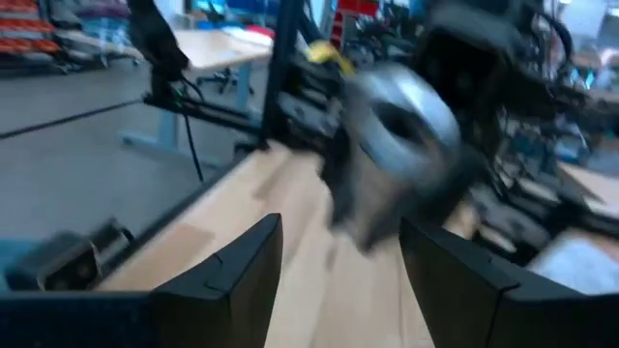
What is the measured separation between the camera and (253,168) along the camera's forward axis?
1.663 ft

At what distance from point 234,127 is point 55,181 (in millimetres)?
1642

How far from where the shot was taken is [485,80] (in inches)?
6.70

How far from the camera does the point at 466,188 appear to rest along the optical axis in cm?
15.6

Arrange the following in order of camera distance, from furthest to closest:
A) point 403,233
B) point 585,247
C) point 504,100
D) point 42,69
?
point 42,69 → point 585,247 → point 504,100 → point 403,233

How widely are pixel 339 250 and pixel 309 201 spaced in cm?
10.6

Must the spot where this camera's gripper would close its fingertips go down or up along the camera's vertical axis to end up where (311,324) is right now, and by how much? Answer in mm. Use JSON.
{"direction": "down", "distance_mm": 111}

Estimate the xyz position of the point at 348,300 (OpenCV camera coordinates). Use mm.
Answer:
(34, 121, 305)

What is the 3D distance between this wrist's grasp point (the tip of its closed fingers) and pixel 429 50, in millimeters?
122

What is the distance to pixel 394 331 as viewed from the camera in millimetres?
284

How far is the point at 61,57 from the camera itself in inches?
130.27

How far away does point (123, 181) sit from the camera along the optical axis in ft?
5.92

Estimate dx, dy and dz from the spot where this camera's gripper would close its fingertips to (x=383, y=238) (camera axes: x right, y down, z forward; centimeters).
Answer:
(1.8, 0.7, 1.9)

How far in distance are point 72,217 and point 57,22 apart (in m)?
2.92

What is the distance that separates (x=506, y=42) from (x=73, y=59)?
437.4 centimetres

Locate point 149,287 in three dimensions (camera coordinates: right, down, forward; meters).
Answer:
(-0.143, 0.097, 0.270)

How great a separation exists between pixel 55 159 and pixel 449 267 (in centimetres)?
238.0

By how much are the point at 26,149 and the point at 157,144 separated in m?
0.72

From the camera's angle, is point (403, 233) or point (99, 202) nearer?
point (403, 233)

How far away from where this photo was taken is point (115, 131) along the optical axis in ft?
7.58

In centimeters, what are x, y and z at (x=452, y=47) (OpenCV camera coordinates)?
(7.5, -6.9, 16.9)

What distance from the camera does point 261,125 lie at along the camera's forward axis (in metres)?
0.60

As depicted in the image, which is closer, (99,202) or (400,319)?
(400,319)

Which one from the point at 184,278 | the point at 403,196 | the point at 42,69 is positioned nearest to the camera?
the point at 184,278

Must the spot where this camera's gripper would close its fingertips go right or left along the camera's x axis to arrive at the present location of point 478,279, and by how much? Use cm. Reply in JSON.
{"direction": "right", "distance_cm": 2.3}

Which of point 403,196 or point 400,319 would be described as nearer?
point 403,196

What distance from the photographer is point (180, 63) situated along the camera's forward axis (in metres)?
0.62
